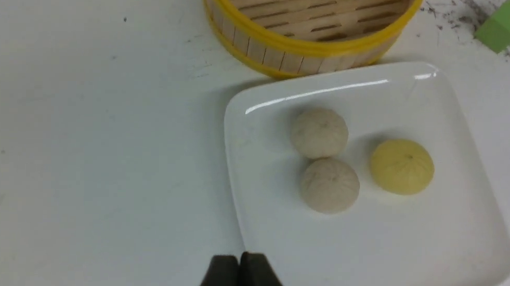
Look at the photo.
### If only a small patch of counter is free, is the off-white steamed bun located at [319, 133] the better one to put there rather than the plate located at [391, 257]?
yes

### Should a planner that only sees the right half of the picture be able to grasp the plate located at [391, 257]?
yes

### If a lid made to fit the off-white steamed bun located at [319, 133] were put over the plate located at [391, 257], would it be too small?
yes

